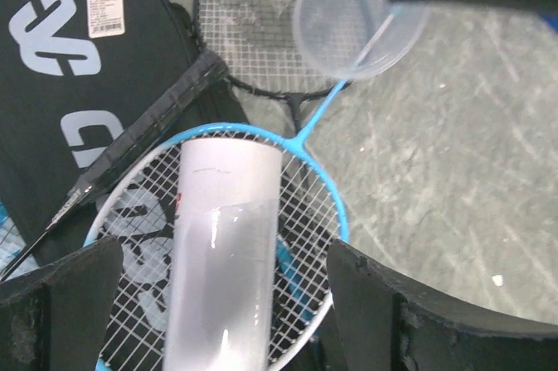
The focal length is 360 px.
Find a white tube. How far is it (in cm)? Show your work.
Location: (217, 334)
Edges: (172, 266), (273, 273)
Apparent span = sqrt((273 - 172)**2 + (273 - 266)**2) = 101 px
Actual span ~ 6.0 cm
Depth = focal length * actual span / apparent span = 360 * 6.0 / 101 = 21.4 cm
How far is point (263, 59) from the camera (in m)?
0.380
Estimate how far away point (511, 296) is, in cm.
34.2
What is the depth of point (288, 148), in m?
0.330
